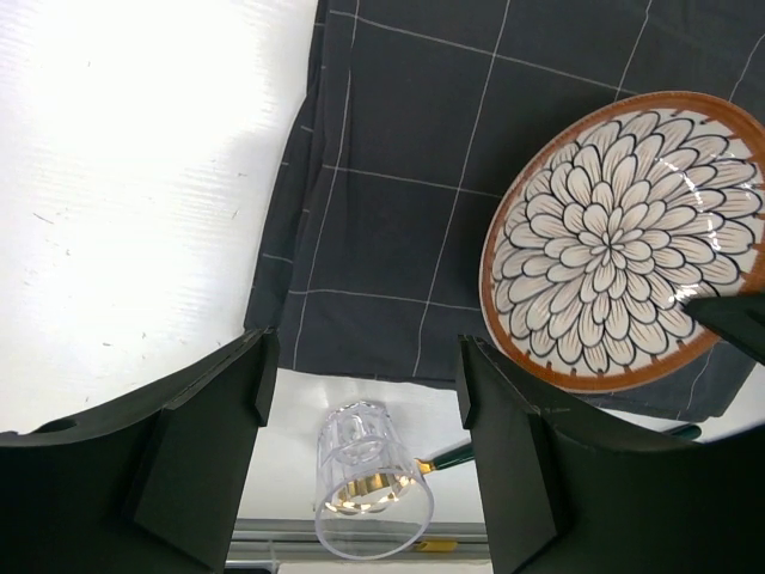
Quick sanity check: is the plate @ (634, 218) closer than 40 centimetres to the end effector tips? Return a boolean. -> true
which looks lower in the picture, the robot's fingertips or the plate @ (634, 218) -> the robot's fingertips
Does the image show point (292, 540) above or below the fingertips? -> below
